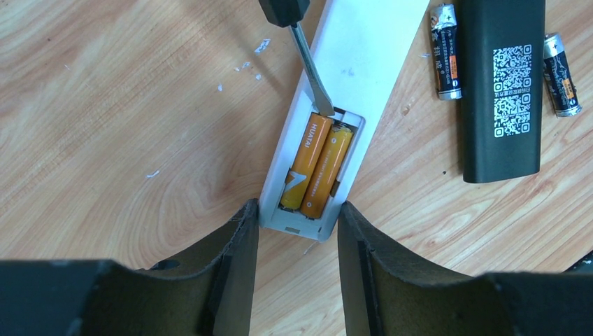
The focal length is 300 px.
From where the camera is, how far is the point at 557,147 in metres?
0.166

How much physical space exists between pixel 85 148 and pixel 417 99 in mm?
160

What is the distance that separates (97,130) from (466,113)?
173mm

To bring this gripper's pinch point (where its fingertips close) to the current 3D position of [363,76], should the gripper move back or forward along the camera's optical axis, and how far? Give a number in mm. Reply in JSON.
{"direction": "back", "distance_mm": 26}

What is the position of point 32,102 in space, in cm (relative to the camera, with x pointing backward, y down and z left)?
(-13.1, -3.0, 11.8)

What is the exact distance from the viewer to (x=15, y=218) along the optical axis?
14.1cm

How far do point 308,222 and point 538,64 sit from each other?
0.130 metres

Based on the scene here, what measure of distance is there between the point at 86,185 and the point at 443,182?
0.586 ft

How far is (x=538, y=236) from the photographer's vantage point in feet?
0.580

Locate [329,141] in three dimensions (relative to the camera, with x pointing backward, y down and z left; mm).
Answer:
(-131, -13, -12)

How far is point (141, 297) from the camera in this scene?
0.039 m

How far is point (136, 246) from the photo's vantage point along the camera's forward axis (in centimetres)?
15.0

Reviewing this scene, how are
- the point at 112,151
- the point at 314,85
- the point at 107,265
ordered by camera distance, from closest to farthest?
the point at 107,265 → the point at 314,85 → the point at 112,151

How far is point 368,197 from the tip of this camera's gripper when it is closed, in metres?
0.038

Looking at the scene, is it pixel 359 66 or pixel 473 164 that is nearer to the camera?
pixel 359 66

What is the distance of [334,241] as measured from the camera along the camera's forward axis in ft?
0.531

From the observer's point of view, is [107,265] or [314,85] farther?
[314,85]

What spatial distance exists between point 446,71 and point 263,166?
0.321 ft

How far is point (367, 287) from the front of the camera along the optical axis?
0.076 m

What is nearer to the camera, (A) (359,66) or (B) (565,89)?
(A) (359,66)

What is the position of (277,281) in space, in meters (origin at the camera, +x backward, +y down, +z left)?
(-0.163, 0.060, 0.013)

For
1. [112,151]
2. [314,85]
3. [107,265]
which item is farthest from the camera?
[112,151]

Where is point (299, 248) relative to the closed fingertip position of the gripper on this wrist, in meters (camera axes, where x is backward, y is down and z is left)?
(-0.011, 0.024, 0.000)

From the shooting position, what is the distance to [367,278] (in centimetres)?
7.7

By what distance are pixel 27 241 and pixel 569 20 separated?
28.8 centimetres

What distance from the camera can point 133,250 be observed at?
15.0cm

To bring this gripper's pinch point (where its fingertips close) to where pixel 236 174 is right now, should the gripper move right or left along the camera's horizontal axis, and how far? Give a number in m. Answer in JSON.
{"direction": "left", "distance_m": 0.031}
